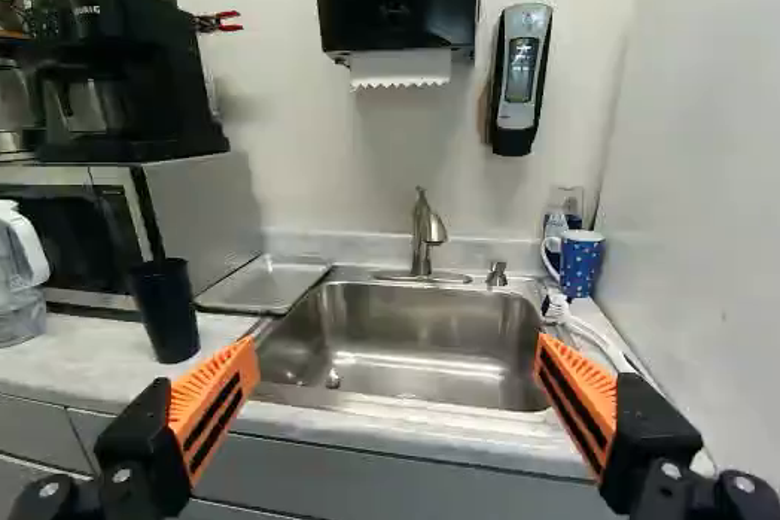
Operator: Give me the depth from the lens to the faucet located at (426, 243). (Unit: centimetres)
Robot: 86.2 centimetres from the camera.
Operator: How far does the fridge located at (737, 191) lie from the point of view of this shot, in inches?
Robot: Estimated at 16.2 inches.
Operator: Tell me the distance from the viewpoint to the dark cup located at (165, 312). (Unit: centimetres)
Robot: Close to 58.3 centimetres.
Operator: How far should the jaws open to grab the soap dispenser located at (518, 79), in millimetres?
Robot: I'd put it at 109 millimetres.
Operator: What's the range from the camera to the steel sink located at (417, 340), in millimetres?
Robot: Estimated at 934 millimetres.
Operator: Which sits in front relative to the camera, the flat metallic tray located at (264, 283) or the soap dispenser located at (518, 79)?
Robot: The soap dispenser is nearer.
